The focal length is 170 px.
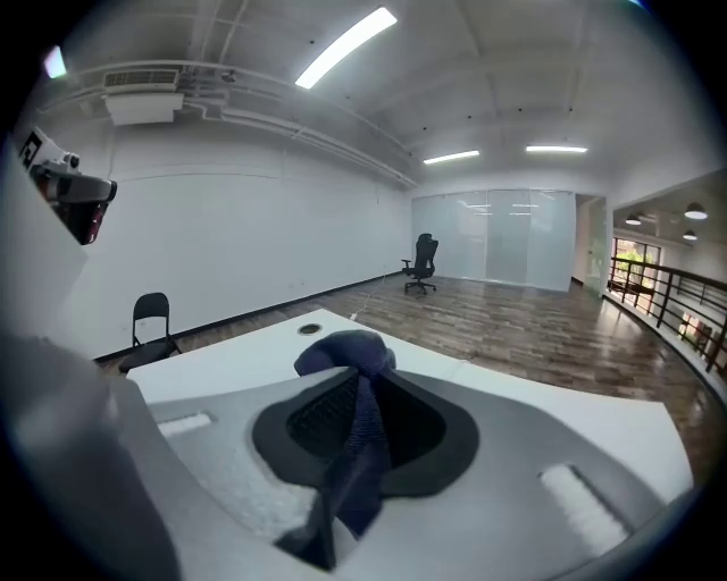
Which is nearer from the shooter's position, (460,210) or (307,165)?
(307,165)

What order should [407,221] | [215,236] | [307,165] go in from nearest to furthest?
[215,236] → [307,165] → [407,221]

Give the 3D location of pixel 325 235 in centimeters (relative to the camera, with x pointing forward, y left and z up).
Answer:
(295.9, 76.3, 95.8)

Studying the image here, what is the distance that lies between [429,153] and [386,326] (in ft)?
14.387

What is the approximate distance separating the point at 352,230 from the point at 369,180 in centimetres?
128.0

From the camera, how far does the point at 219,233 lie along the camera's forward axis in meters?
1.786

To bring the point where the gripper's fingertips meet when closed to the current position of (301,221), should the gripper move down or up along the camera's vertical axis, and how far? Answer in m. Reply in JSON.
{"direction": "up", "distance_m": 1.147}

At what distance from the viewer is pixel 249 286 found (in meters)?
2.193

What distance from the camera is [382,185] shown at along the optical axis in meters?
3.750

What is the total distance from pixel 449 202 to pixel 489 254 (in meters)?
1.610

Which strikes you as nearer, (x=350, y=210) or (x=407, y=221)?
(x=350, y=210)

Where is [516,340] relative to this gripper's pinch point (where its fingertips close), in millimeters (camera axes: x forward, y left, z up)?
(1235, -1474, -467)

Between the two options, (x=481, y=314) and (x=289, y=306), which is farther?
(x=289, y=306)

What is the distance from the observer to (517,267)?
307.0cm

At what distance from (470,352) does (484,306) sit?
124.1cm

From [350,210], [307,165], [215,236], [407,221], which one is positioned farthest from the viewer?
[407,221]

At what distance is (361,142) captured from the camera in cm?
286.5

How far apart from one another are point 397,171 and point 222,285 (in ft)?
12.952

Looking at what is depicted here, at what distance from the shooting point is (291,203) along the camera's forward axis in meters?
2.417

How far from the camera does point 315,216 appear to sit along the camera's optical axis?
274.8cm

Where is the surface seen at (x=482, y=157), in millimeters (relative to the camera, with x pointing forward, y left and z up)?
(2960, -2667, 3073)

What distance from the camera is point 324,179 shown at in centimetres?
271.8

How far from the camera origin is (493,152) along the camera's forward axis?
275.5 cm

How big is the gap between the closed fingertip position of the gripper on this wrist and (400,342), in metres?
0.272

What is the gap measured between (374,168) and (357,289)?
255.5 cm

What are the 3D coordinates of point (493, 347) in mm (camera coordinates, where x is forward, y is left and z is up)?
(1326, -1159, -548)

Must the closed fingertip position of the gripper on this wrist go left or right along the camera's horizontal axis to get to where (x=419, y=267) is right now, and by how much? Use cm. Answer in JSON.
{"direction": "right", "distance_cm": 91.8}
